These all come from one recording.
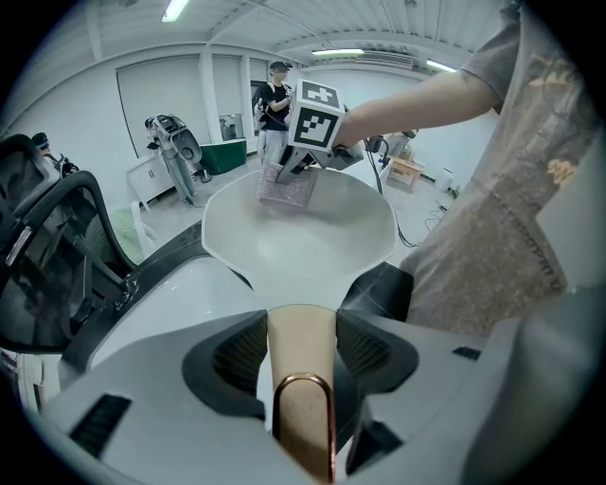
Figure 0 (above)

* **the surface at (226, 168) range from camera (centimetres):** 249
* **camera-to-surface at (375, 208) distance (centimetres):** 25
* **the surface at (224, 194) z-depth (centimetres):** 24
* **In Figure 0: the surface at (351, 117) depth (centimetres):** 17
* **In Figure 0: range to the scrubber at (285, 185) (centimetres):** 31
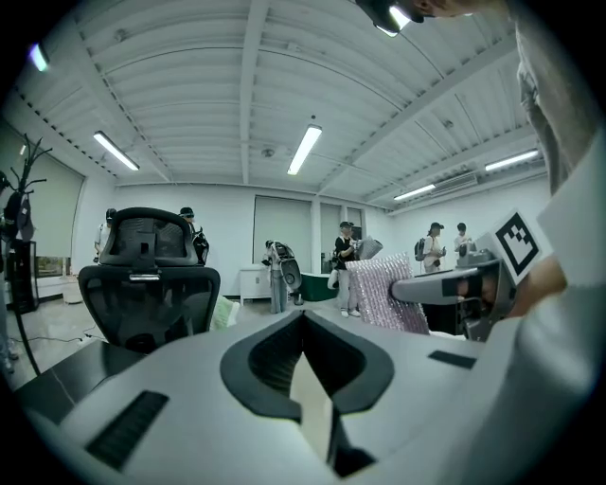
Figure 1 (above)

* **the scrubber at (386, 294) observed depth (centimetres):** 15
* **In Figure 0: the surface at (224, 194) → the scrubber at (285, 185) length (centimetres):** 13
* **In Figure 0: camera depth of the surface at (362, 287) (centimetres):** 22
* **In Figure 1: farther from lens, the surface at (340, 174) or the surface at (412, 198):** surface at (412, 198)
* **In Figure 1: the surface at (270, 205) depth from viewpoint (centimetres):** 349
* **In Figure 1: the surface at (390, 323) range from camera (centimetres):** 14
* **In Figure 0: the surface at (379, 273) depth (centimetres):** 24
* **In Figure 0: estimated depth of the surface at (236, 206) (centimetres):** 26
